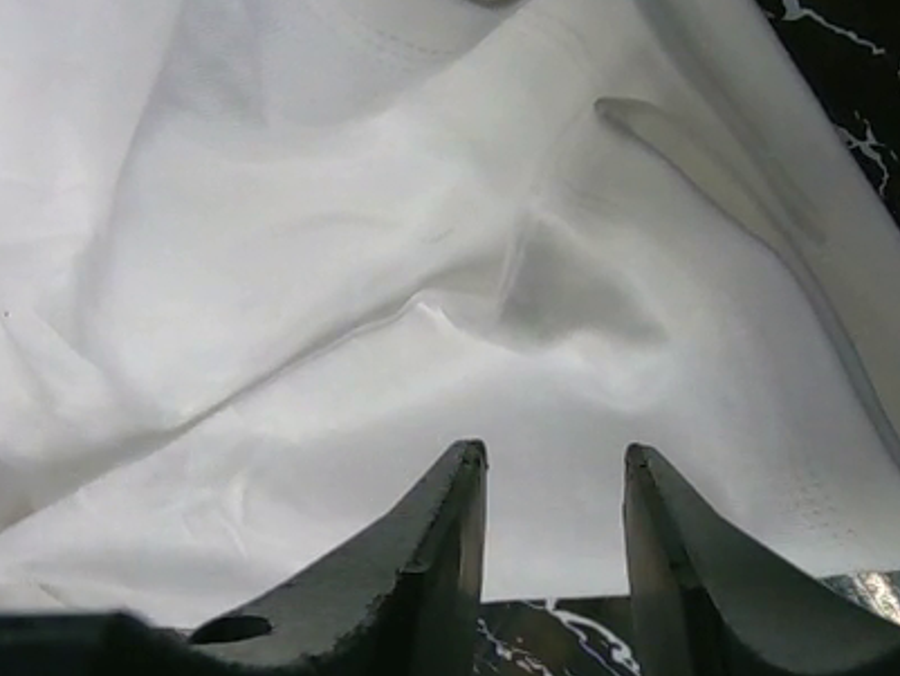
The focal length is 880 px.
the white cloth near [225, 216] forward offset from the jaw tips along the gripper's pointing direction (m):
0.068
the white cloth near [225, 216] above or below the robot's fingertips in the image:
above
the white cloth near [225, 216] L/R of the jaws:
left
